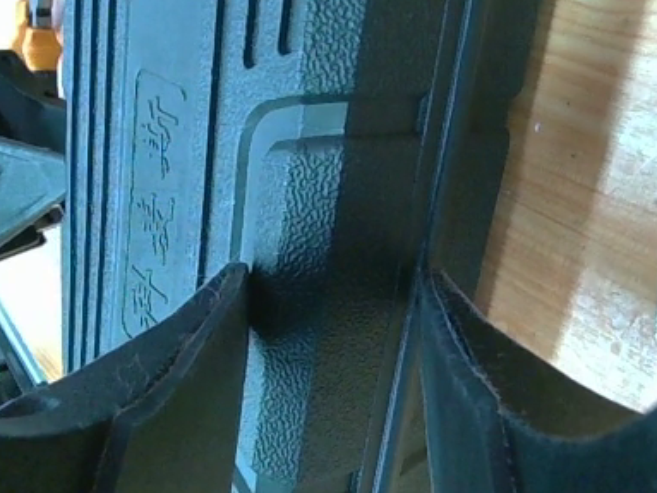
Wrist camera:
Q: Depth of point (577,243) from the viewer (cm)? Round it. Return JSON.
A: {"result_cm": 16}
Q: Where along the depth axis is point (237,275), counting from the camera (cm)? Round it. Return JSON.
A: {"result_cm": 14}
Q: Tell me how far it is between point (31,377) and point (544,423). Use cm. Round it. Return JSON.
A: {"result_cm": 56}
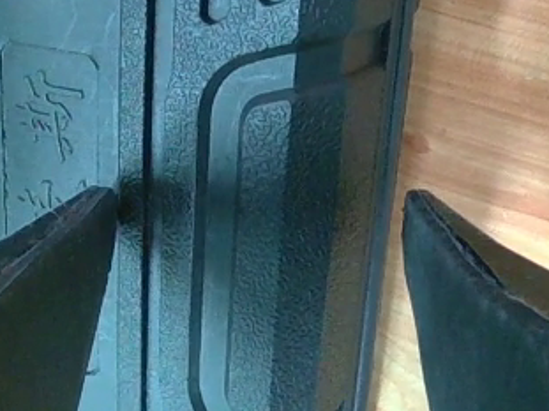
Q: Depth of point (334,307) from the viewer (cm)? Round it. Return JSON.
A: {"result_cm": 15}
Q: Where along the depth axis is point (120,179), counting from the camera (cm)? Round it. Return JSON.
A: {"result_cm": 15}
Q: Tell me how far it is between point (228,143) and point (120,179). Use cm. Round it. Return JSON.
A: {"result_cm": 3}
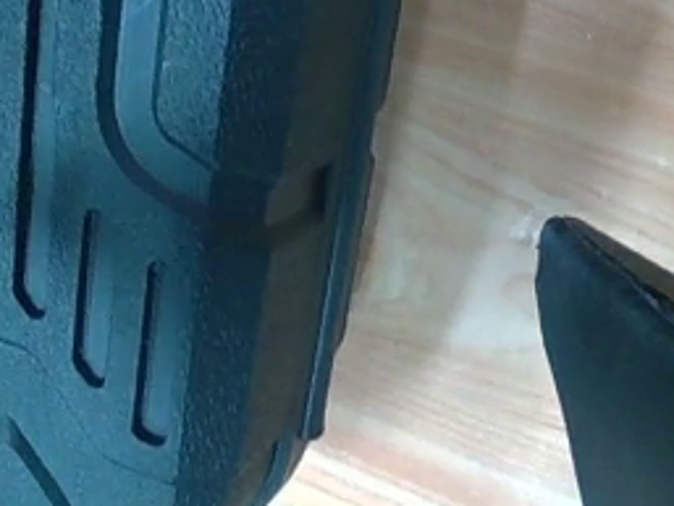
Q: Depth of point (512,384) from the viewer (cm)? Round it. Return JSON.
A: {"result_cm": 22}
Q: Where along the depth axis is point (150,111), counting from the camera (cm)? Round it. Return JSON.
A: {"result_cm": 15}
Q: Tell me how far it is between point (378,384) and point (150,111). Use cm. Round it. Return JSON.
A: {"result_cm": 10}
